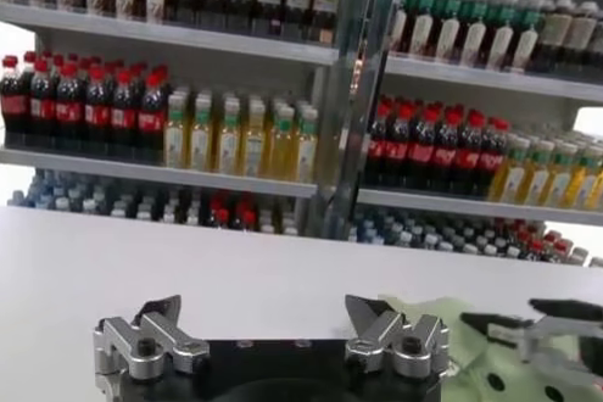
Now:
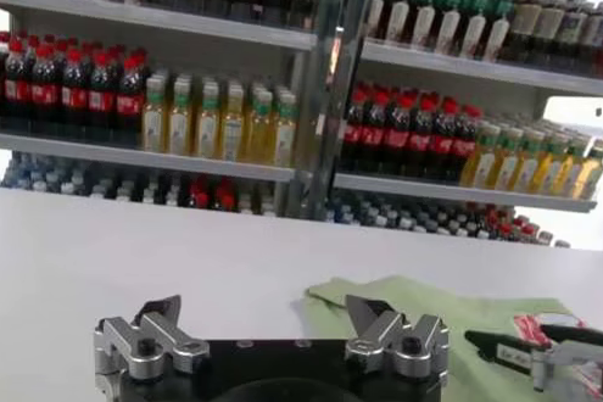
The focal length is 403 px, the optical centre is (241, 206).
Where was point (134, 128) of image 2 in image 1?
[156, 145]
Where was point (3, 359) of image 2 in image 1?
[28, 389]
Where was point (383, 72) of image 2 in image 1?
[406, 86]
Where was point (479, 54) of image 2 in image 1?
[506, 66]
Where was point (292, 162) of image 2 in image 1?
[314, 178]
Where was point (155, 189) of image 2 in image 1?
[175, 205]
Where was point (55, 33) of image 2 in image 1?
[78, 52]
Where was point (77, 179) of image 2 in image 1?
[98, 195]
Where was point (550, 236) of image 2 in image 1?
[584, 253]
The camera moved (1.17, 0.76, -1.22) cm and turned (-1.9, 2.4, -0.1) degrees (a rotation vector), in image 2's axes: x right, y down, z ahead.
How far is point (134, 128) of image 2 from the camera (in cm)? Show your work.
In image 1: (156, 145)
Lens distortion: small
Without the rotation = (156, 145) rotated by (1.9, -2.4, 0.1) degrees = (138, 130)
Parallax in x = 138 − 134 = 4 px, too small to triangulate
Depth by eye ≈ 109.0 cm
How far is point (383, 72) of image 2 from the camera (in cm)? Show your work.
In image 1: (406, 86)
Lens distortion: small
Without the rotation = (406, 86) rotated by (1.9, -2.4, 0.1) degrees = (388, 74)
Parallax in x = 388 − 383 = 5 px, too small to triangulate
Depth by eye ≈ 139.1 cm
